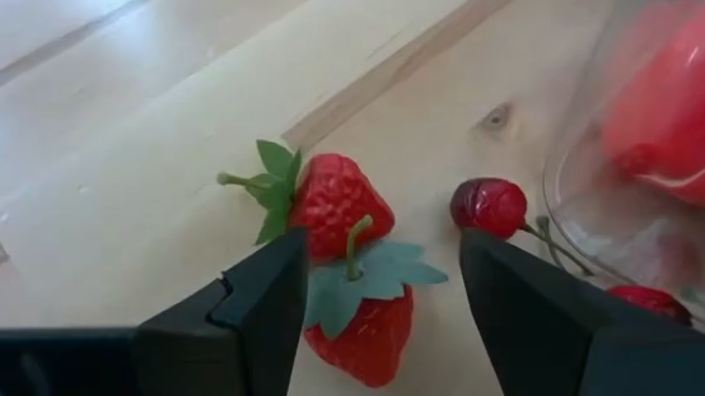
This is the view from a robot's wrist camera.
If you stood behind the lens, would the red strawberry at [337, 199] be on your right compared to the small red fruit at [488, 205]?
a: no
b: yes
a
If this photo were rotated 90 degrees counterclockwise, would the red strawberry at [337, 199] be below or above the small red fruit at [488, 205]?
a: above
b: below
b
